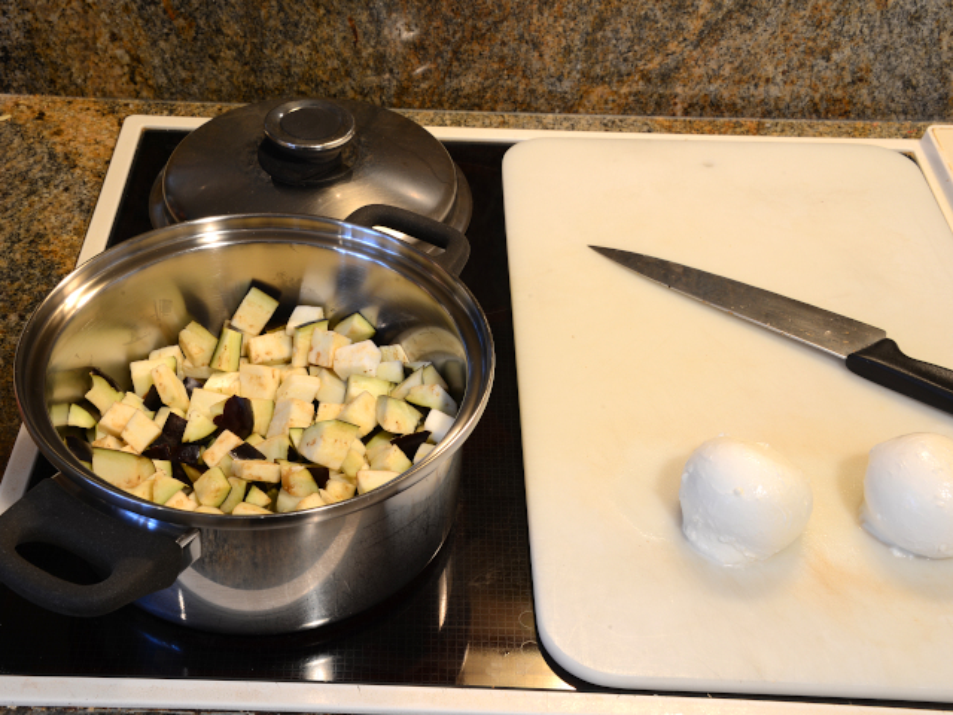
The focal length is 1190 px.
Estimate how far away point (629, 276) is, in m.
0.81
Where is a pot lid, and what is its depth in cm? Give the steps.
Location: (310, 164)
Endpoints: (158, 176), (453, 164)
Span in pixels = sqrt((453 - 158)^2 + (176 - 164)^2) = 295 px
Real span ≈ 19.1 cm
Depth = focal length * real span / span in pixels = 1190 * 19.1 / 295 = 77.0 cm
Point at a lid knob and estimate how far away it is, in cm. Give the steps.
Location: (306, 142)
Endpoints: (264, 169), (349, 112)
Span in pixels = sqrt((349 - 264)^2 + (169 - 112)^2) = 102 px
Real span ≈ 6.5 cm
Depth = focal length * real span / span in pixels = 1190 * 6.5 / 102 = 75.8 cm
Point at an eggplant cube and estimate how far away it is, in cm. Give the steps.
Location: (121, 468)
Endpoints: (93, 461), (152, 474)
Span in pixels = sqrt((152 - 93)^2 + (474 - 461)^2) = 60 px
Real span ≈ 3.3 cm
Depth = focal length * real span / span in pixels = 1190 * 3.3 / 60 = 65.5 cm
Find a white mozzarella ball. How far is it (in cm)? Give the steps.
Location: (742, 501)
Endpoints: (682, 483), (806, 520)
Span in pixels = sqrt((806 - 682)^2 + (520 - 483)^2) = 129 px
Real span ≈ 7.0 cm
Depth = focal length * real span / span in pixels = 1190 * 7.0 / 129 = 64.6 cm
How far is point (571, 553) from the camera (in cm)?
66.4
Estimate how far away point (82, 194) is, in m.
0.85
